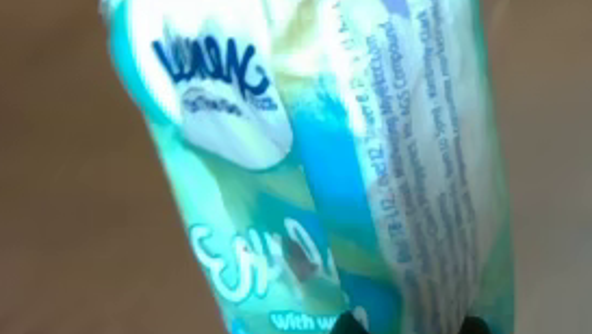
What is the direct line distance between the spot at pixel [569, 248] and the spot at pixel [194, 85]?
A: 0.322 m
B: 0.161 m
A
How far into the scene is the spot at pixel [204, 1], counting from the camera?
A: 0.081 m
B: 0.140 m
A
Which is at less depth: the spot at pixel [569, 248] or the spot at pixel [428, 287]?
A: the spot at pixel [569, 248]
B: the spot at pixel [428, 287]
B
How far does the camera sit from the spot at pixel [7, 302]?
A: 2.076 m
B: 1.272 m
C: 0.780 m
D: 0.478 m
D
